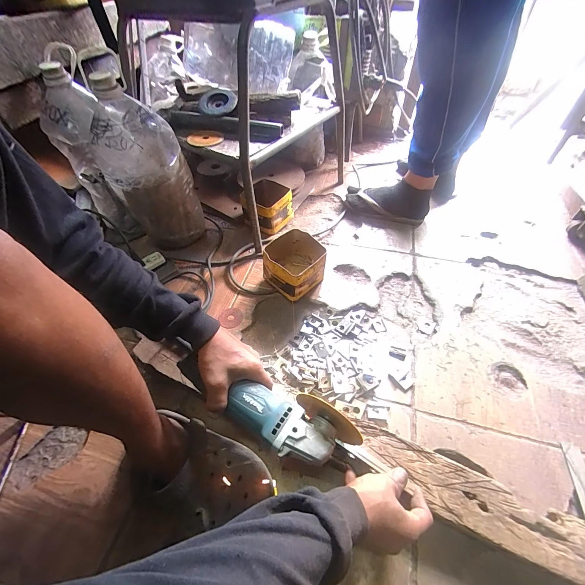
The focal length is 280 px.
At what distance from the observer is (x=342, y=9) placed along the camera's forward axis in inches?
30.42

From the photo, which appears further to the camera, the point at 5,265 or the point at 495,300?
the point at 495,300

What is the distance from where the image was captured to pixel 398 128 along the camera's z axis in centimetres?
117.5

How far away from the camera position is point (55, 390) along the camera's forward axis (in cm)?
19.5

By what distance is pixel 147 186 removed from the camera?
0.610m

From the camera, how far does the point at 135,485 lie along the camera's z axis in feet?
1.405

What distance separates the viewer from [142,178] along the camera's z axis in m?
0.595

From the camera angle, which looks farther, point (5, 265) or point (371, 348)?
point (371, 348)

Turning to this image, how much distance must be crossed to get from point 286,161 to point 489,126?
1387mm

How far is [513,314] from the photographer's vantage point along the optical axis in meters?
0.619

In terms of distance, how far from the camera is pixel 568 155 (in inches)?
33.28

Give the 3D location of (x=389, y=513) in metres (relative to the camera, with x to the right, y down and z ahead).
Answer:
(0.105, 0.238, 0.299)

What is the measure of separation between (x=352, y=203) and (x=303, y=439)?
2.280 feet

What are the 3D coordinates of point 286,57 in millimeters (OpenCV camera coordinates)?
(-14, -547, 645)

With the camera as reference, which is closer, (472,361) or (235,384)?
(235,384)

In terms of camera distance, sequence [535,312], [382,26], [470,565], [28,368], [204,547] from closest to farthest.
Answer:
[28,368] < [204,547] < [470,565] < [535,312] < [382,26]

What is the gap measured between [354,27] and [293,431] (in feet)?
3.164

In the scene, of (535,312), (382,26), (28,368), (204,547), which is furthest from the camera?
(382,26)

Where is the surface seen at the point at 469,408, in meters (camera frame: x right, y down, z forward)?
(0.311, 0.203, 0.489)

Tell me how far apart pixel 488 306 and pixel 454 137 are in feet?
1.247

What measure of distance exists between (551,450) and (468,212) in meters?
0.648

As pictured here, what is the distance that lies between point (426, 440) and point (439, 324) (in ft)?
0.795

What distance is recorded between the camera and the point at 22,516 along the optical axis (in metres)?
0.417
